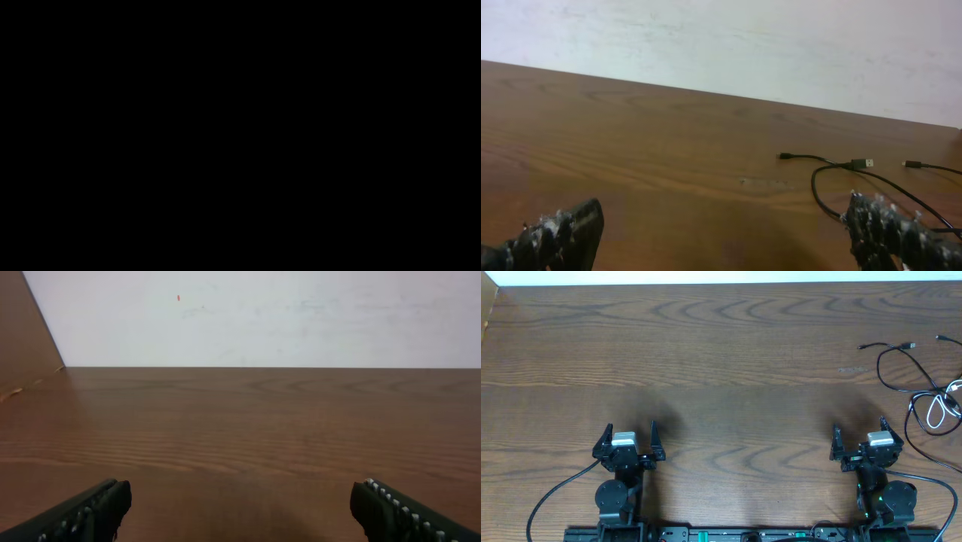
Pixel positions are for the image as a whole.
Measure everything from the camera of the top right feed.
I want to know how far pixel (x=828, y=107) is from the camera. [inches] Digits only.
24.0

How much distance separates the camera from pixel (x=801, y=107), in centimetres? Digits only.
60.0

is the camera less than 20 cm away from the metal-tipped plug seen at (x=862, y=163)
no

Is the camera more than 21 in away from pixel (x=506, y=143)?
no

